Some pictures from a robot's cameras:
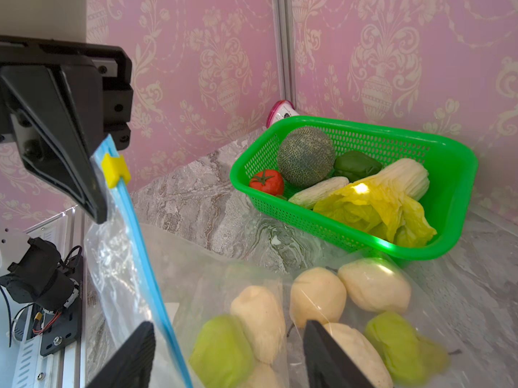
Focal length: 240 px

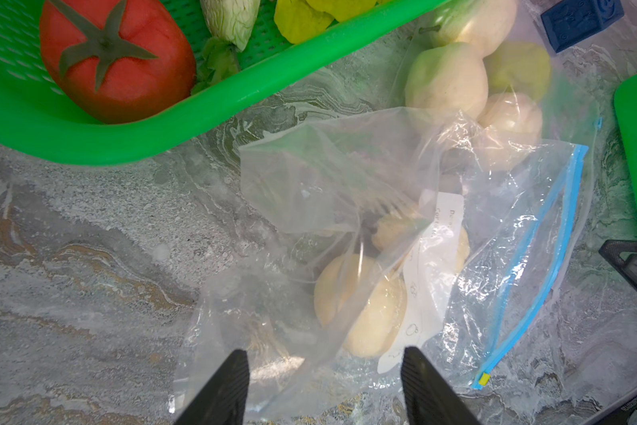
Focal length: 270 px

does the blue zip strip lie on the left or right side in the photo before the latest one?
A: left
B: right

A

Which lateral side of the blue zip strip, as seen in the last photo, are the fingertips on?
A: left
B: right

A

